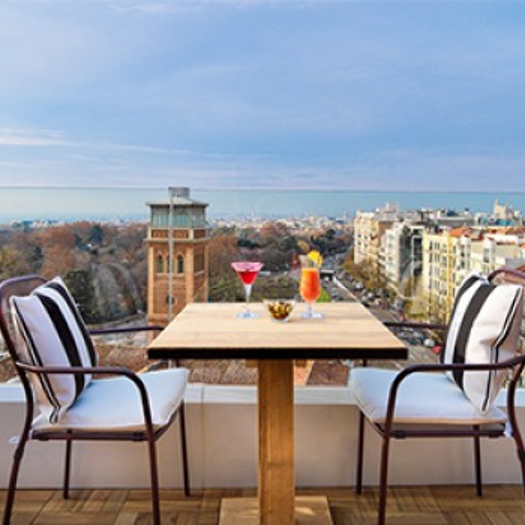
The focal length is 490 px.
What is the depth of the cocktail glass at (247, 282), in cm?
192.5
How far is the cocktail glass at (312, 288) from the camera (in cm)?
189.0
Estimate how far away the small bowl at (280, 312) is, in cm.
171.7
